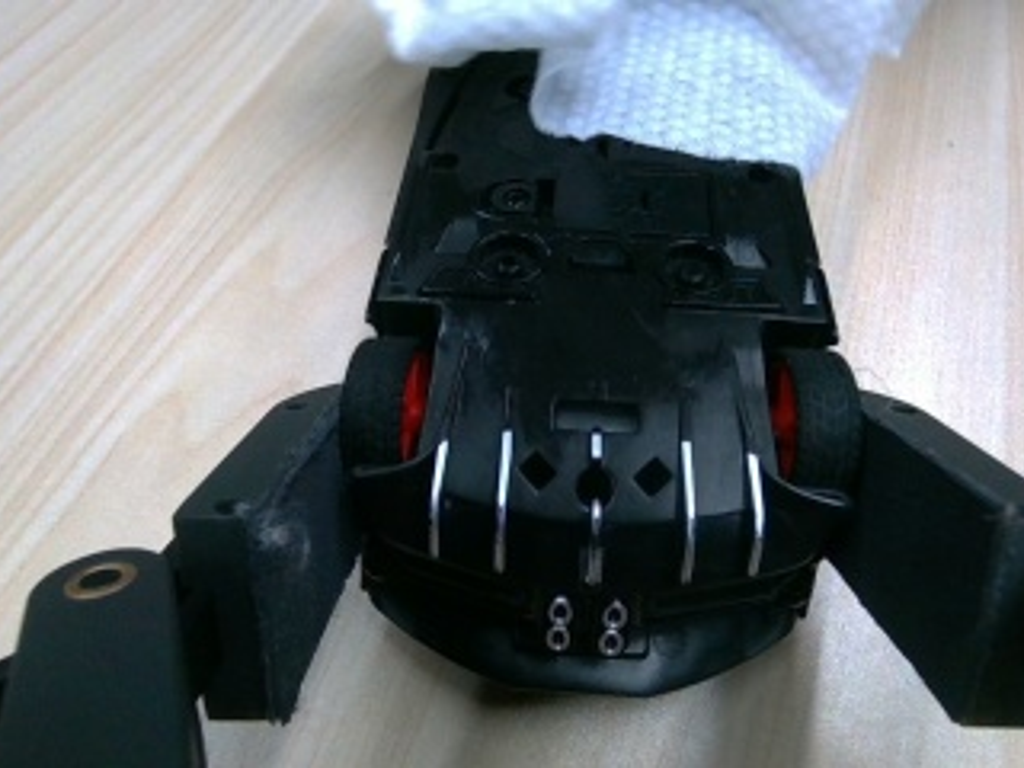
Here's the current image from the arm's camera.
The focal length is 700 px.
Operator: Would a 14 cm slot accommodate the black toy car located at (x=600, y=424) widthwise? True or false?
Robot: True
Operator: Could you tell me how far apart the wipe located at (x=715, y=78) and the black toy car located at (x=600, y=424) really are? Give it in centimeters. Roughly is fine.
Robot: About 8 cm.
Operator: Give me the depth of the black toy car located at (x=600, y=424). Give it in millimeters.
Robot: I'd say 77 mm.
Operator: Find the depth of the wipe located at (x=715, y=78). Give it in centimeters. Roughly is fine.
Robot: The depth is 13 cm.
